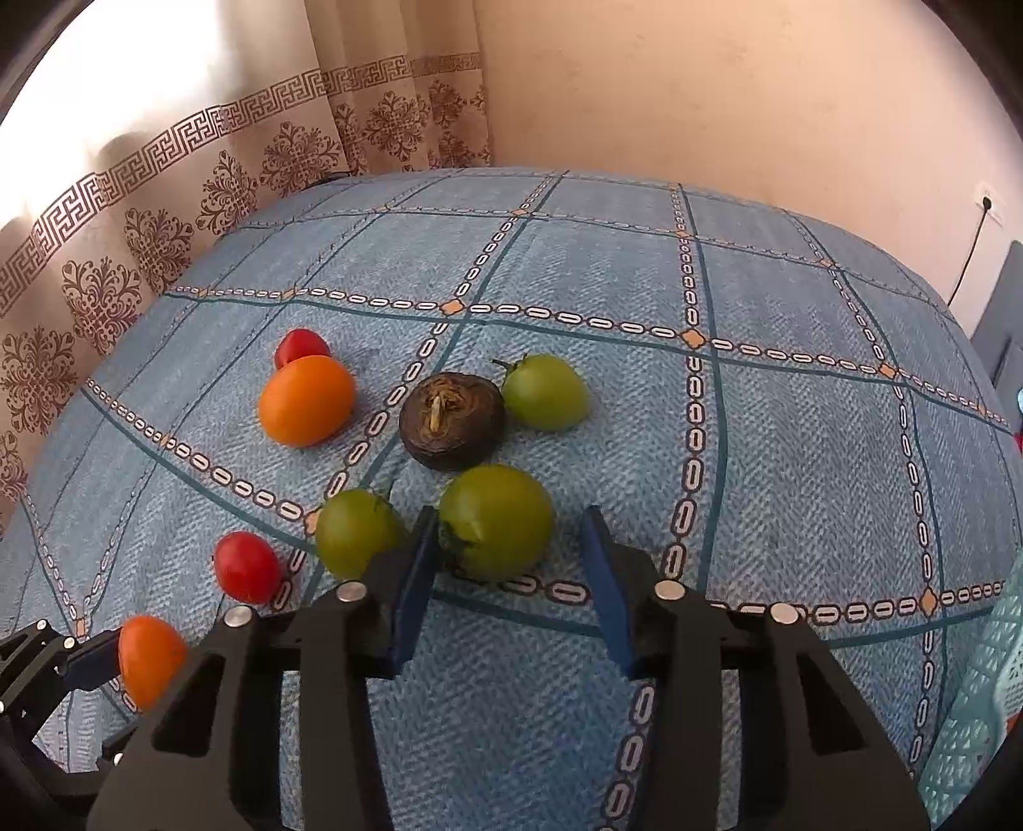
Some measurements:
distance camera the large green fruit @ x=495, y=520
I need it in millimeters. 102 mm
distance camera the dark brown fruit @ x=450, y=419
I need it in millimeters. 131 mm
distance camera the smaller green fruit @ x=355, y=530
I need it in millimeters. 107 mm
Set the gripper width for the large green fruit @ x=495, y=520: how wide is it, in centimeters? 3.2 cm
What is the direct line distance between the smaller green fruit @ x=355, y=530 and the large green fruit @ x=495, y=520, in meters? 0.042 m
